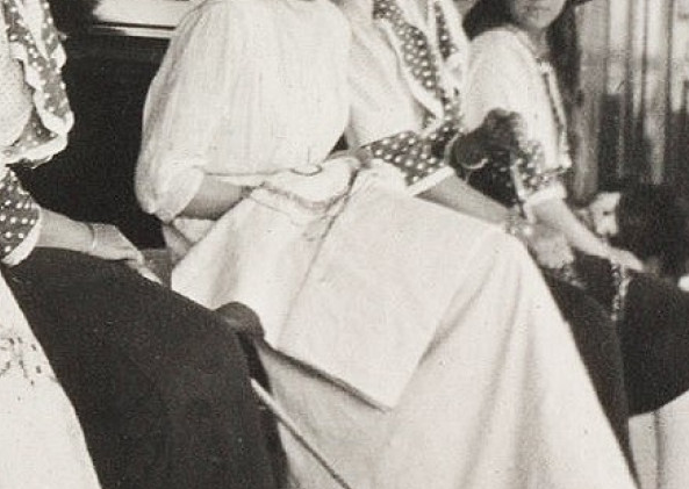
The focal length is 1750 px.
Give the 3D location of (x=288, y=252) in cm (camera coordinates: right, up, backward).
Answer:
(-9, -1, -296)

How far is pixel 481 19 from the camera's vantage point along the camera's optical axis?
3.63 meters

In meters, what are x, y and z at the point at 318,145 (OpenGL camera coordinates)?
(-0.05, 0.18, -3.12)

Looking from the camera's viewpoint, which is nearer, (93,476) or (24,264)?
(93,476)

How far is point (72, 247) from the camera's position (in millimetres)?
2666

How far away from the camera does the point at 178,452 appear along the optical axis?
2434 mm

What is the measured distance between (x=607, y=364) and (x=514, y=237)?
0.31 m

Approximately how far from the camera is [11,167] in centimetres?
289

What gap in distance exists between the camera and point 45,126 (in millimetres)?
2586

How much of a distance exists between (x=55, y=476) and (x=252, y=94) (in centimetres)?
112

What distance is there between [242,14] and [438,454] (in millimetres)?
815

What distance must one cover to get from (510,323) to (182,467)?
28.9 inches

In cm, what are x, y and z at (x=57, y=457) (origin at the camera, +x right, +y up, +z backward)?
(-33, -25, -202)

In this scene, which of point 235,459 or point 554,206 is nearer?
point 235,459

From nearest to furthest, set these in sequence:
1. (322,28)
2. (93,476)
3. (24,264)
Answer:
1. (93,476)
2. (24,264)
3. (322,28)

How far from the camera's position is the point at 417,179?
10.6 ft

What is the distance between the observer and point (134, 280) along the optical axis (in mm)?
2586

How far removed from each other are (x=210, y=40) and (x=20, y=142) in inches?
19.5

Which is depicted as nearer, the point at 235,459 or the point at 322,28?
the point at 235,459

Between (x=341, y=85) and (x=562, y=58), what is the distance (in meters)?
0.81

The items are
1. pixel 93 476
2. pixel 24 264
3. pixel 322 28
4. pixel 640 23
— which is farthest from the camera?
pixel 640 23

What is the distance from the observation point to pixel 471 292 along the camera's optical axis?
295cm

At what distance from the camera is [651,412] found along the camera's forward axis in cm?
341
